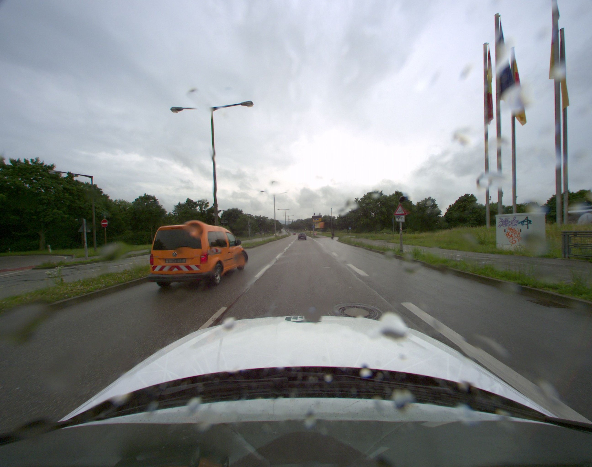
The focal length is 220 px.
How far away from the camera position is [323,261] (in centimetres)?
1081

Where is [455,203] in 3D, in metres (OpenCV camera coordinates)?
(48.19, -8.73, 68.55)

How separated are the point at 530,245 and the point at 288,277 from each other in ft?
41.2

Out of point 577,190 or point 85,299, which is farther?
point 577,190

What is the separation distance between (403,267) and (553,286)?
431cm

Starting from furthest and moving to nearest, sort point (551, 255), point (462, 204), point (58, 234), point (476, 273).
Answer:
point (462, 204) → point (58, 234) → point (551, 255) → point (476, 273)

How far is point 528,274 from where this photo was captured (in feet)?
18.6

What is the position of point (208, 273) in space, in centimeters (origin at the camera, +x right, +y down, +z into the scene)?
(-245, 110, 594)

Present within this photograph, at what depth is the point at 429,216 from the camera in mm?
67401

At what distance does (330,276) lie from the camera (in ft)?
23.7

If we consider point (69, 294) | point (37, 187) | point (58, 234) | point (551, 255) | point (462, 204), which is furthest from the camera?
point (462, 204)

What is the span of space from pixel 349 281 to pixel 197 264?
4232mm

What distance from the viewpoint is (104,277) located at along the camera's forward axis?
6748 millimetres

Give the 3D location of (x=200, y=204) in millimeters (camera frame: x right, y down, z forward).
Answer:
(-26605, -7385, 58930)

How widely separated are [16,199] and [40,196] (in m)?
2.50

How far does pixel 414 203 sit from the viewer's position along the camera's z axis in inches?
2559

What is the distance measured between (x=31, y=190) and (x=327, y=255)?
43.2 metres

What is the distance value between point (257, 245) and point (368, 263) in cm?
1636

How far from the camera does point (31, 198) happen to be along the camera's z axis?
31127 millimetres

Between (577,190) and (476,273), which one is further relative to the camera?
(577,190)

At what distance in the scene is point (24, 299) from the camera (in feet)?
14.8

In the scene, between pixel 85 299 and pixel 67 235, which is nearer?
pixel 85 299

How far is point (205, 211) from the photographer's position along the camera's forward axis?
206 feet
